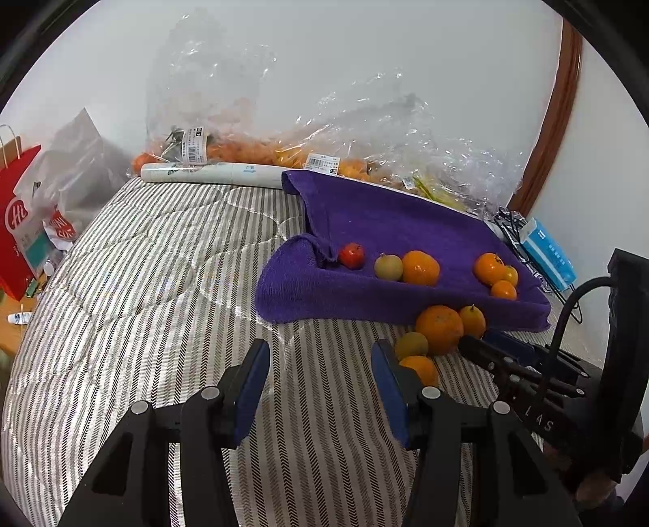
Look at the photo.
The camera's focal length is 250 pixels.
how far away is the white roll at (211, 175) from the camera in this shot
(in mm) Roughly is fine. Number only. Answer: 304
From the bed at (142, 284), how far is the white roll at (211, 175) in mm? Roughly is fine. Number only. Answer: 202
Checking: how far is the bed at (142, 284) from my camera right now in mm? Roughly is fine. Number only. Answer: 172
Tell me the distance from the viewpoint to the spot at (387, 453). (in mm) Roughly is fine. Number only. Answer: 123
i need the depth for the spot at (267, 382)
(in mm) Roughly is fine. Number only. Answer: 145
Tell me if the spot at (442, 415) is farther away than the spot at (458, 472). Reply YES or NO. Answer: YES.
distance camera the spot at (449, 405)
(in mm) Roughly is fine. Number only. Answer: 67
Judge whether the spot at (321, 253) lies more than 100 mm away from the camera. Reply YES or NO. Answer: YES.
